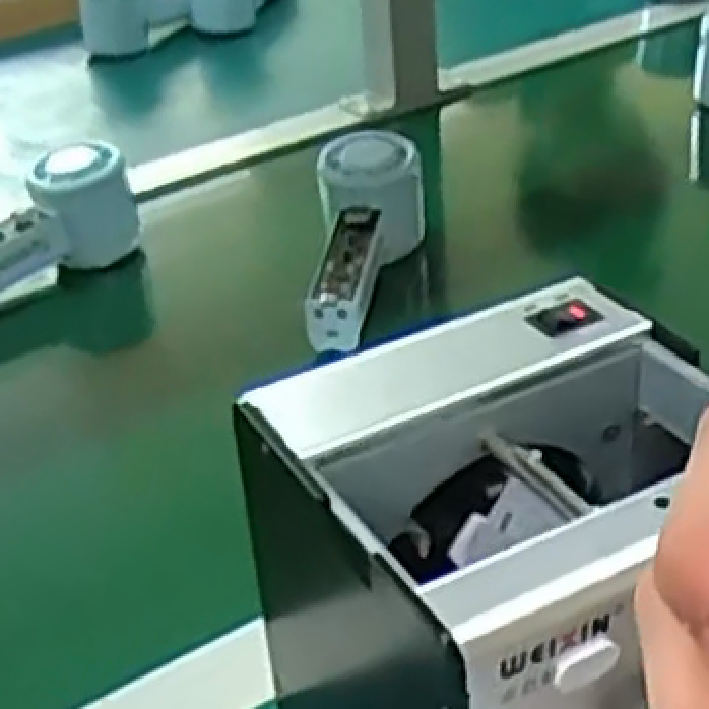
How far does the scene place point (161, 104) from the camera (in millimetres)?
1075

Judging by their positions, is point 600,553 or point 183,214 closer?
point 600,553

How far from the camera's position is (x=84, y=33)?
1108 millimetres

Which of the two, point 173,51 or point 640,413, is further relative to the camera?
point 173,51

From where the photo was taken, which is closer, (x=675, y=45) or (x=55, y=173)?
(x=55, y=173)

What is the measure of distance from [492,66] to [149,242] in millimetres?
354

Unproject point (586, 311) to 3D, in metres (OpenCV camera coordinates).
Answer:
(0.071, -0.013, 0.400)

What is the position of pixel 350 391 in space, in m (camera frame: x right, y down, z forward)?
(-0.001, 0.011, 0.374)

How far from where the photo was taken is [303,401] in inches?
14.62

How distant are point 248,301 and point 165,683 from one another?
384mm

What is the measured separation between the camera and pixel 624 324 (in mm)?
394

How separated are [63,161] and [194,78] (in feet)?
1.09

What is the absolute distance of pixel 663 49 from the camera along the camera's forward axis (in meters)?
1.09

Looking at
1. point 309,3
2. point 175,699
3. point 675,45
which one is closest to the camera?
point 175,699

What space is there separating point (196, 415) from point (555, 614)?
0.55 metres

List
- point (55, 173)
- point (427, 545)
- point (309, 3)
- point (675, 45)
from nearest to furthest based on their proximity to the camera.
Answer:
point (427, 545), point (55, 173), point (675, 45), point (309, 3)

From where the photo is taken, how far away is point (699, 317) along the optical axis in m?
1.01

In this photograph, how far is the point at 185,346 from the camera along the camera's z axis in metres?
0.81

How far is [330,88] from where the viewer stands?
1033mm

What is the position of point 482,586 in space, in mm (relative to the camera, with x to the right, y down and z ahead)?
(30, 54, 305)

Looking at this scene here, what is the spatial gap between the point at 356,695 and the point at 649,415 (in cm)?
14.5

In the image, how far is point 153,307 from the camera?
2.672 feet

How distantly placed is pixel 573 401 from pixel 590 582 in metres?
0.11
